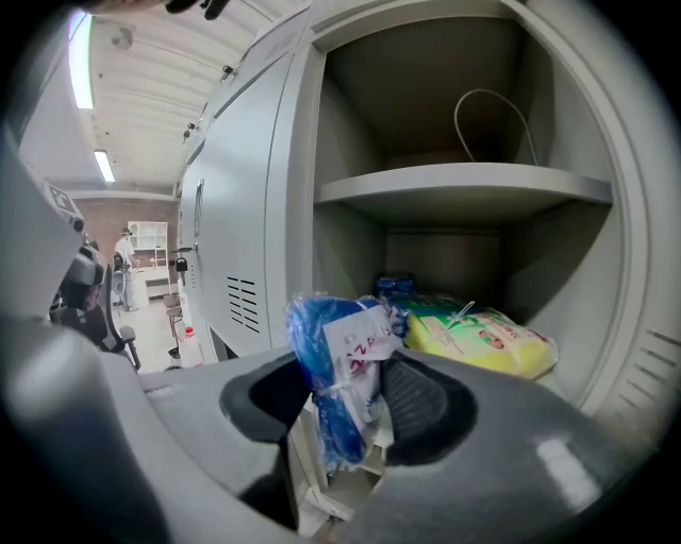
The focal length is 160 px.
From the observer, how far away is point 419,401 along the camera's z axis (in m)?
0.057

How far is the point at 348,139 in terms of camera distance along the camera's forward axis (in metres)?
0.236

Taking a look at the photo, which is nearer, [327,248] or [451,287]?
[327,248]

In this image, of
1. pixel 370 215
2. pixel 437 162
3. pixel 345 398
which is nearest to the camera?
pixel 345 398

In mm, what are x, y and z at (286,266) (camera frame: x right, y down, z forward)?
(-46, -1, 131)

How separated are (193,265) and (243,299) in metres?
0.222

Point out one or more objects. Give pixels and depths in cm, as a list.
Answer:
- yellow-green pack (484, 339): 12.8 cm
- open locker (468, 192): 11.7 cm

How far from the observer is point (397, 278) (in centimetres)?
37.4

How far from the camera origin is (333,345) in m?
0.074

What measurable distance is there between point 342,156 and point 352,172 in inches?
1.57

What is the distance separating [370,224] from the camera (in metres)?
0.357

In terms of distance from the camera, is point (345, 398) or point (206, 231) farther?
point (206, 231)

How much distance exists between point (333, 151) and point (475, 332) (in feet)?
0.967

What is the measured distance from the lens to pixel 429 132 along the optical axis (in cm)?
30.2

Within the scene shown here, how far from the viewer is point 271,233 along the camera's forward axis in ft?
0.446

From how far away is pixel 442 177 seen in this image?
0.364ft

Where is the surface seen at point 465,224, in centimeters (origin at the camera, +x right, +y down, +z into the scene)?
(29.9, -10.3, 32.7)
